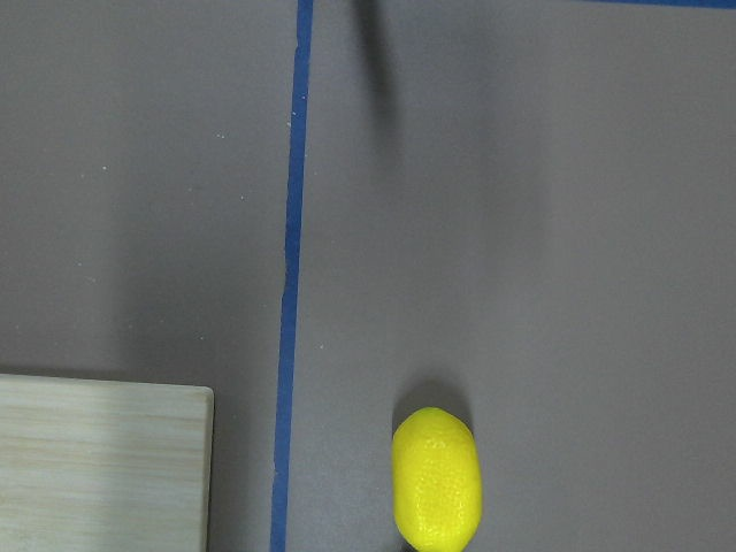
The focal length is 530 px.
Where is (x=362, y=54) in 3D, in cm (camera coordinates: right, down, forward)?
(-0.4, -14.5, 35.0)

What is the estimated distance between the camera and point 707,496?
34.7 centimetres

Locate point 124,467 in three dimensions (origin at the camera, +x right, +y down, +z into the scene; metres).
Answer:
(-0.154, 0.122, 0.335)

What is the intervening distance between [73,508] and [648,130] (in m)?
0.44

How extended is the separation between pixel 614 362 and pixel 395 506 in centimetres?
16.9

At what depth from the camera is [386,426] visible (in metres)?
0.35

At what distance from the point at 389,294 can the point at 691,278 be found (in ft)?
0.65

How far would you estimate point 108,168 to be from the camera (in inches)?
13.72

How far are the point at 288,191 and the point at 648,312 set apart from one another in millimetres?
249

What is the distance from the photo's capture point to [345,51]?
35.0 centimetres

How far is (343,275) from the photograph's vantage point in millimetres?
348

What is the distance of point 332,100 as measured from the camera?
34.9 centimetres

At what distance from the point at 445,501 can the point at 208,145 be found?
26.5cm

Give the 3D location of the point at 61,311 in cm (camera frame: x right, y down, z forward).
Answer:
(-20.1, 2.4, 34.7)

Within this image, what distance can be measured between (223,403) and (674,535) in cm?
30.7

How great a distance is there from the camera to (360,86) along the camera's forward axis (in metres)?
0.35

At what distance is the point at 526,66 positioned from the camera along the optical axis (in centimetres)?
35.0

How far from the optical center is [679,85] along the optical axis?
1.150ft
